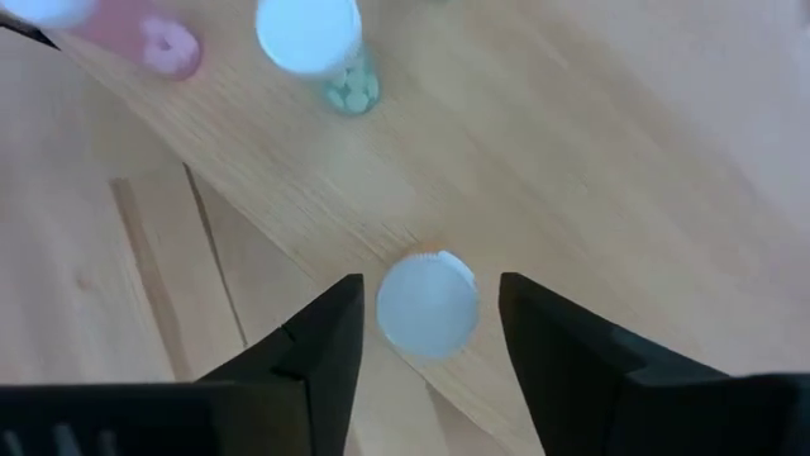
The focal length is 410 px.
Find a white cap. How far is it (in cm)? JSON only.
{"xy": [428, 290], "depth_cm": 10.2}
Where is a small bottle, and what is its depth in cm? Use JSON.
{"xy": [308, 29], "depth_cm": 10.2}
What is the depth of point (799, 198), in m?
0.151
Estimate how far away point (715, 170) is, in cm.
15.3
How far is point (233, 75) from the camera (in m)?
0.166
